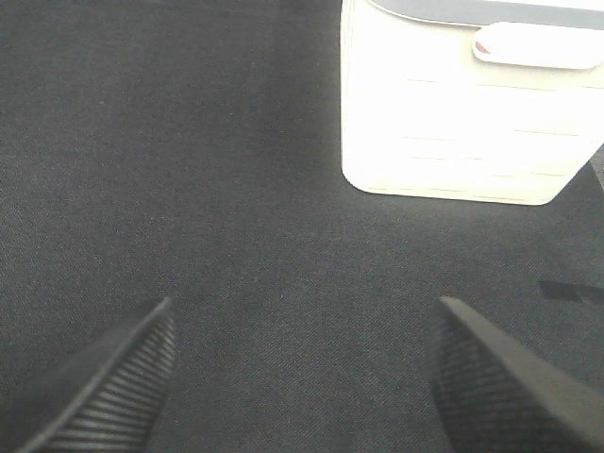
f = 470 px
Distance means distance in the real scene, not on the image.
The straight-line distance between the spot at pixel (283, 266) and the spot at pixel (215, 334) is 0.081 m.
Of the spot at pixel (84, 242) and the spot at pixel (267, 377), the one nearer the lens is the spot at pixel (267, 377).
Between the spot at pixel (191, 197) and the spot at pixel (542, 75), the lens is nearest to the spot at pixel (542, 75).
Looking at the spot at pixel (28, 88) and the spot at pixel (283, 266), the one further back is the spot at pixel (28, 88).
